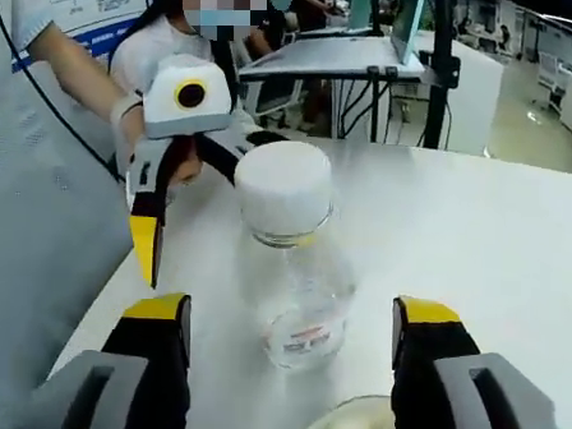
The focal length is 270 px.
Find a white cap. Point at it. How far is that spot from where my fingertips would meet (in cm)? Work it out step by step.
Where the fingertips would meet: at (310, 289), depth ≈ 12.8 cm
White cap: at (282, 176), depth ≈ 8.2 cm
Forward = object depth - fingertip depth = 8.2 - 12.8 = -4.6 cm
Right of the fingertips ≈ -1.3 cm
Down from the fingertips ≈ -5.6 cm
Distance = √(forward² + right² + down²) = √((-4.6)² + (-1.3)² + (-5.6)²) = 7.4 cm
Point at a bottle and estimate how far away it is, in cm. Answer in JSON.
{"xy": [296, 275], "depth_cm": 9.8}
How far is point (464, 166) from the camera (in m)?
0.374
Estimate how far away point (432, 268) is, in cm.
23.8
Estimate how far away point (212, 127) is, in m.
0.234
